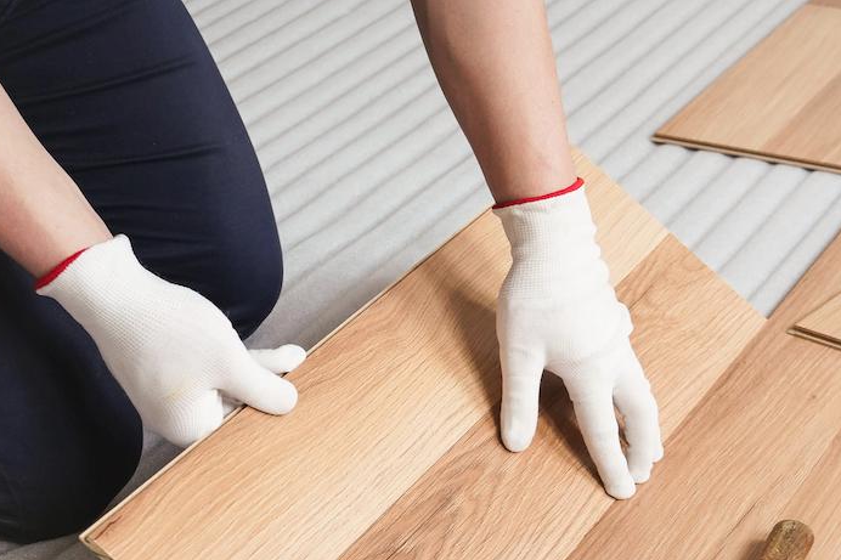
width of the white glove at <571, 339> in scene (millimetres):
86
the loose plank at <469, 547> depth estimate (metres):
1.017
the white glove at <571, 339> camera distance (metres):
1.010
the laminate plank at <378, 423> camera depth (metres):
1.027
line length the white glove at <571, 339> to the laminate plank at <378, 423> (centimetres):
13.8
